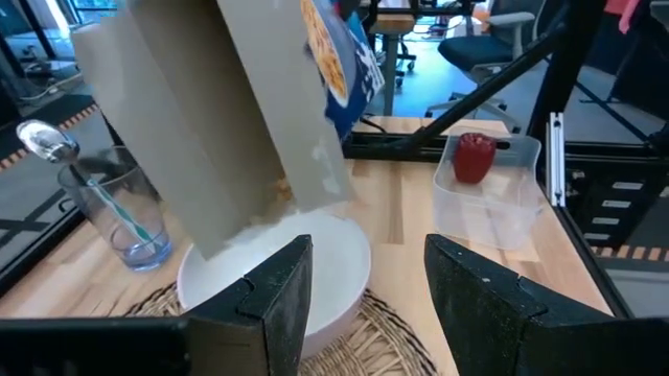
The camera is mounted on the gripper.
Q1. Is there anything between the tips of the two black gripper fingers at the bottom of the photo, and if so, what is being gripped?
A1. The two fingers are open and don't appear to be gripping anything.

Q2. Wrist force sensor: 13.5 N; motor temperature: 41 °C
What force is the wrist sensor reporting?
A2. 13.5 N

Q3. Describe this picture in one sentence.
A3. An open box is tipped over a white bowl on a woven mat, with a spoon in a glass and a clear container holding a red object nearby on a wooden table.

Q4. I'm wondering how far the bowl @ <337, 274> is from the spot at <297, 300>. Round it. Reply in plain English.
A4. Somewhere around 12 in.

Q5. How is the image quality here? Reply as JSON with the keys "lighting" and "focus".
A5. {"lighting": "bright enough to see clearly", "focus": "slightly soft"}

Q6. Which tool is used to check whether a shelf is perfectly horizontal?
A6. A spirit level

